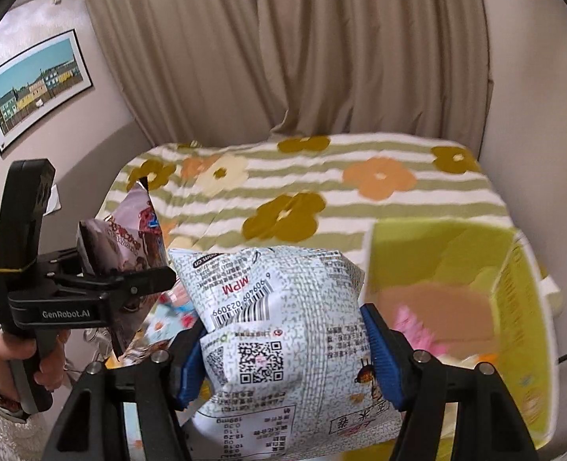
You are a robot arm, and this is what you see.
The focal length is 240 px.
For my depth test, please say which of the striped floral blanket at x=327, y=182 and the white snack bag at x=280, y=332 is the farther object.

the striped floral blanket

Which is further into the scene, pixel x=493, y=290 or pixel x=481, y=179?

pixel x=481, y=179

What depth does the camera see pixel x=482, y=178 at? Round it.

around 28 inches

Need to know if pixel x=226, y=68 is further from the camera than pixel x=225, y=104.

no

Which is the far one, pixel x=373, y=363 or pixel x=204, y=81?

pixel x=204, y=81

